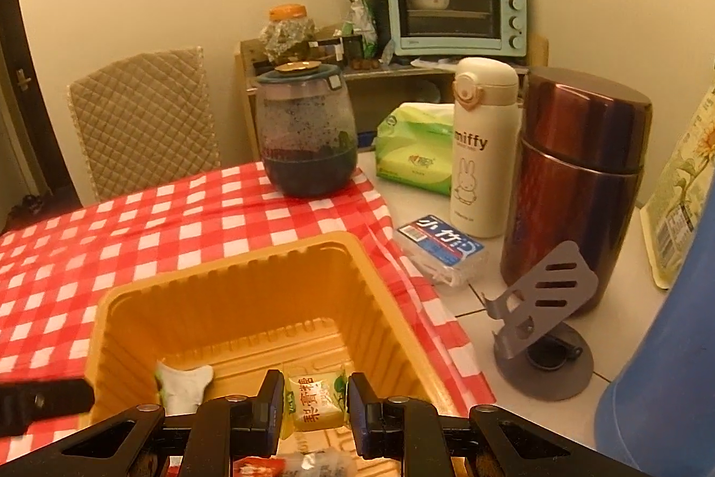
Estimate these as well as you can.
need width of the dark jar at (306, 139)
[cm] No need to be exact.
I'd estimate 11 cm.

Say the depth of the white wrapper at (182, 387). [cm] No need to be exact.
27 cm.

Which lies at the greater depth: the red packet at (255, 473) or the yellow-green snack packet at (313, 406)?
The red packet is deeper.

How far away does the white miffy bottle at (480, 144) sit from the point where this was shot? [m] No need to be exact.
Its depth is about 0.34 m.

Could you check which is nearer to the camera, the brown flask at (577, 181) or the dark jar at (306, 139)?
The brown flask sits closer.

